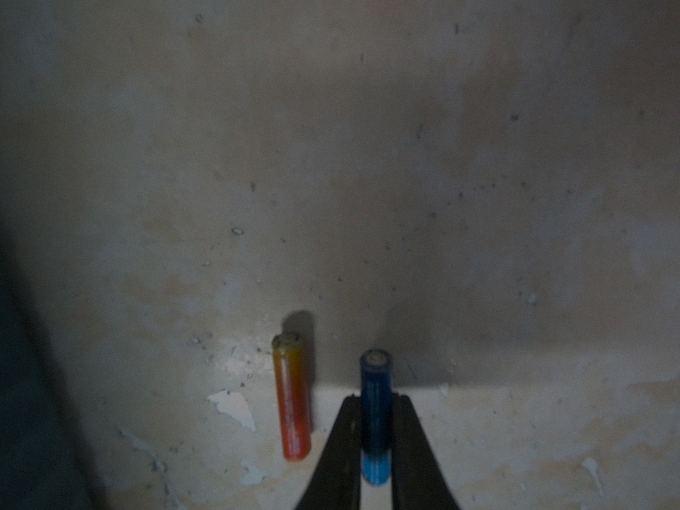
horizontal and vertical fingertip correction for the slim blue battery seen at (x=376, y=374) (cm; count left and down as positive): (+0, -2)
